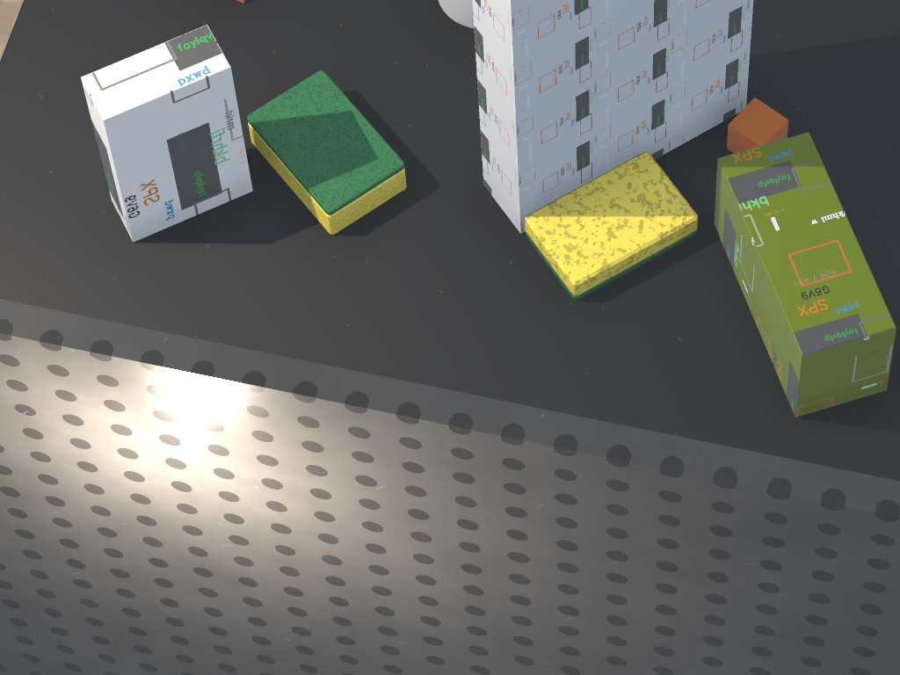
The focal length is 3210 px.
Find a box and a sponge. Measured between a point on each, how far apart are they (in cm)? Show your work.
Box: at (169, 132), depth ~ 226.9 cm
Sponge: at (611, 225), depth ~ 232.3 cm
Gap across the image ~ 32.1 cm
Depth gap = 232.3 - 226.9 = 5.4 cm
Straight-line distance = sqrt(gap across the image**2 + depth gap**2) = sqrt(32.1**2 + 5.4**2) = 32.6 cm
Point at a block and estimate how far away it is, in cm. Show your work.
Position in the image: (756, 127)
Edge pixels: (727, 130), (780, 115)
Span in the image = sqrt((780 - 727)**2 + (130 - 115)**2) = 55 px
Actual span ~ 4.1 cm
Depth = focal length * actual span / span in the image = 3210 * 4.1 / 55 = 239.3 cm
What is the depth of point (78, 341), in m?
1.67
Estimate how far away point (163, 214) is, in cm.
234.9
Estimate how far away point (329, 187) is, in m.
2.34
